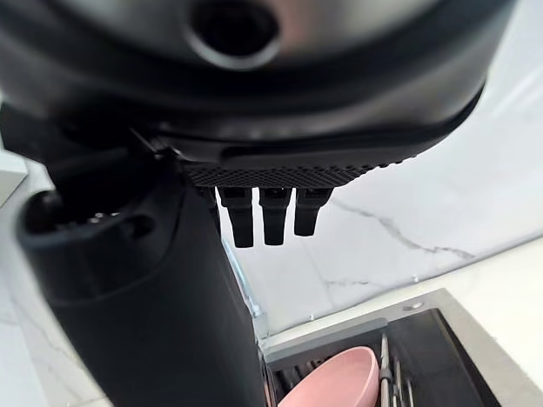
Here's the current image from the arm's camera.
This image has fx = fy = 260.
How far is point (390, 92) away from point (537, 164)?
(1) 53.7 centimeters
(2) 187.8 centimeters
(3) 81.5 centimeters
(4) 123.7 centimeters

1

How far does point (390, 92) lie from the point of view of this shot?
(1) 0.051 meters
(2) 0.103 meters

1

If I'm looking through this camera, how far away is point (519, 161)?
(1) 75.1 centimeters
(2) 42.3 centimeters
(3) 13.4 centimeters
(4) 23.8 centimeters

2

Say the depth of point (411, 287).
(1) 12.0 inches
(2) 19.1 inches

2

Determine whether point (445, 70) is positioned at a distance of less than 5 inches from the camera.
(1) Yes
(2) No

1

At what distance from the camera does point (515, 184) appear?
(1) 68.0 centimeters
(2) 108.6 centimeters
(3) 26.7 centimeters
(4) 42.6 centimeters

4

